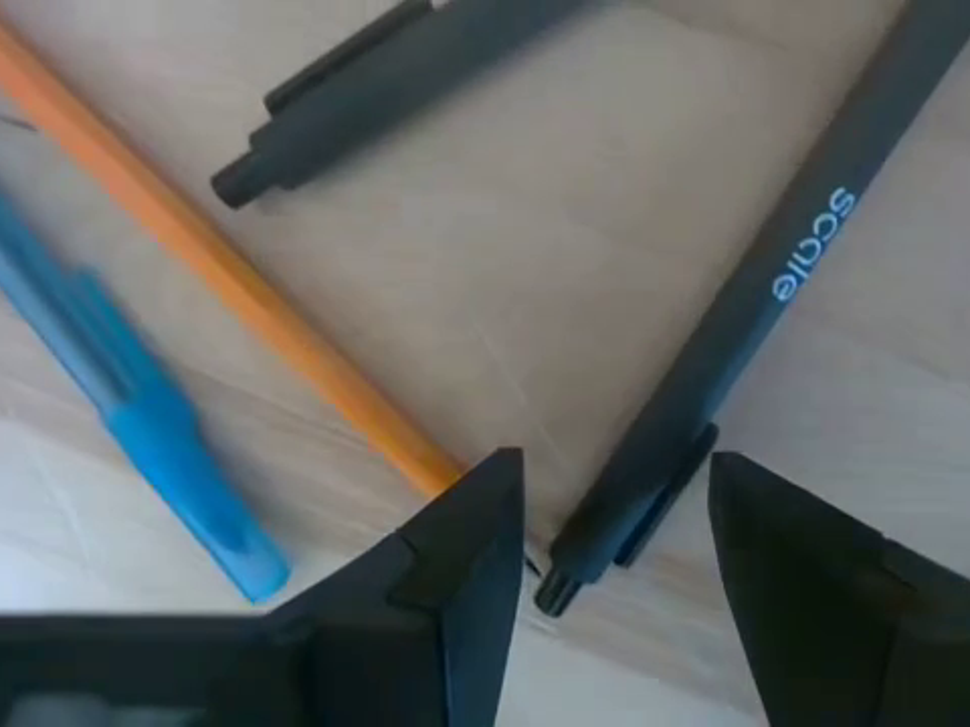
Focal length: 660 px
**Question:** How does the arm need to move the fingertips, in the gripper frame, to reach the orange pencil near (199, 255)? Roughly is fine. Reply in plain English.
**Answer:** Looks like 0.07 m to the left, 0.04 m up and 0.01 m forward.

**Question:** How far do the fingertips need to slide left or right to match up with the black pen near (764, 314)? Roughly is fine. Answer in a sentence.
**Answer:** It comes to 0.02 m to the right.

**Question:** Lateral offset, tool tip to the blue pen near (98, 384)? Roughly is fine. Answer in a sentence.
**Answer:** It's 0.09 m to the left.

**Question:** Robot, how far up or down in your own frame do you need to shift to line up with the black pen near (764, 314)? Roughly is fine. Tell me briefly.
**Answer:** Approximately 0.03 m up.

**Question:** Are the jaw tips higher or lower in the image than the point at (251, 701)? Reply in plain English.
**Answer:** In the image, the jaw tips appear higher than the point at (251, 701).

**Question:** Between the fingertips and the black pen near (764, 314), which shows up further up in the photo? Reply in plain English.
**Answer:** The black pen near (764, 314) is further up in the photo.

